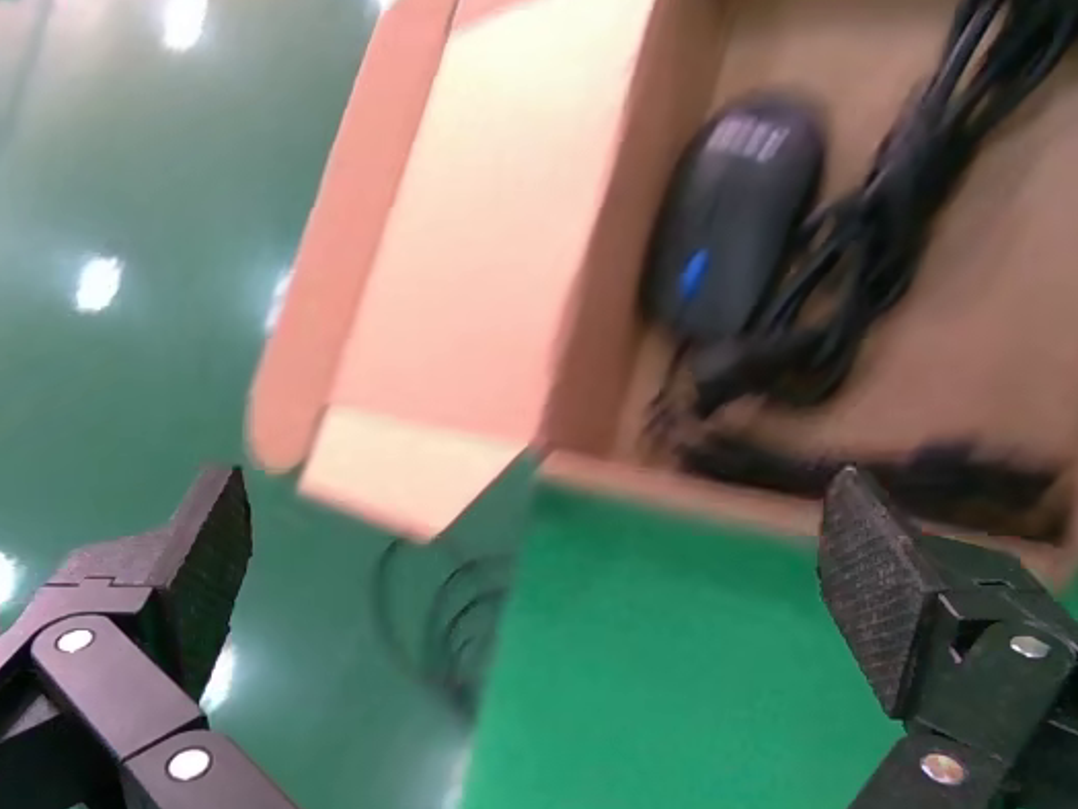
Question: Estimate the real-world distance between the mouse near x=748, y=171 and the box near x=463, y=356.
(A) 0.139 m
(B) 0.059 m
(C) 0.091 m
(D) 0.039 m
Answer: A

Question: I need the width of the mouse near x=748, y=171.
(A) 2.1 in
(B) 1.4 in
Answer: A

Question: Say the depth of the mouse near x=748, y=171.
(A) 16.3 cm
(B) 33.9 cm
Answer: B

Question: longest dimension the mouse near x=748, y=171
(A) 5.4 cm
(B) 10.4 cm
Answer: B

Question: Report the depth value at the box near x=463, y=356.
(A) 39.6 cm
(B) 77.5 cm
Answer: A

